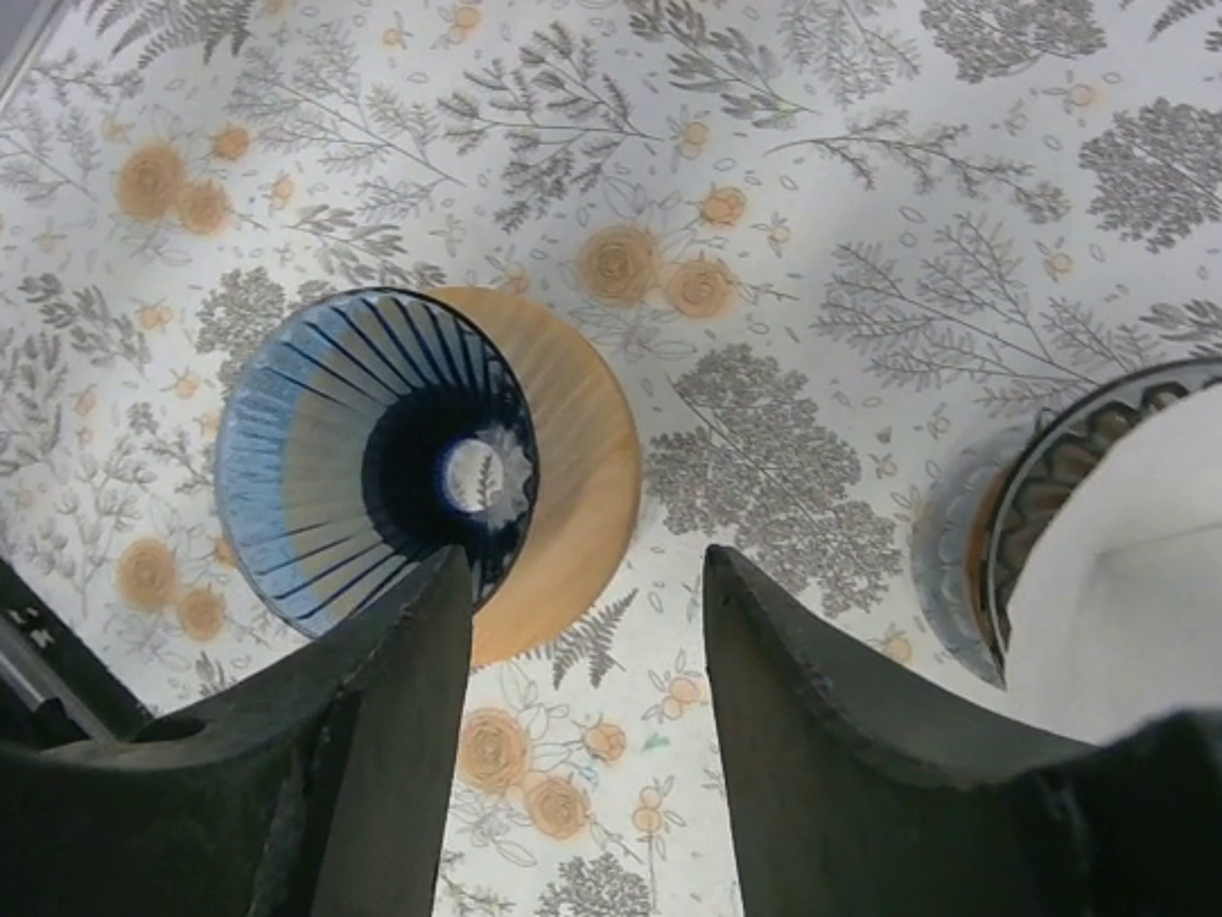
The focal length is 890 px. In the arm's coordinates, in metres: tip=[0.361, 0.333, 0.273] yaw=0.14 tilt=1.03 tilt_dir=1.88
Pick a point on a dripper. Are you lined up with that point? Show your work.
Dripper: at (376, 448)
Spot straight below the gripper: (746, 572)
Error right in the image ≈ -0.101 m
Error up in the image ≈ 0.041 m
Image right, in the arm's axes = (cos(yaw), sin(yaw)) = (cos(0.14), sin(0.14)) = (0.990, 0.140)
Image up, in the arm's axes = (-sin(yaw), cos(yaw)) = (-0.140, 0.990)
Move = error right × image right + error up × image up = -0.101 × (0.990, 0.140) + 0.041 × (-0.140, 0.990) = (-0.106, 0.026) m
New position = tip + move = (0.361, 0.333) + (-0.106, 0.026) = (0.255, 0.359) m
Distance to move = √((-0.106)² + 0.026²) = 0.109 m
Lined up (within 0.02 m)? 0.109 ≥ 0.02, so no
